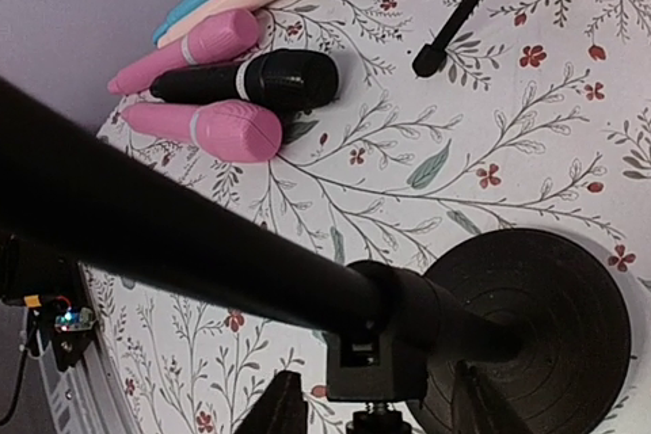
In this image, the round-foot stand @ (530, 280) sits on the gripper's right.
Along the camera's viewing axis, the microphone @ (284, 80) is 12in out.
The left-right offset of the microphone @ (284, 80) with respect to the end effector is 2in left.
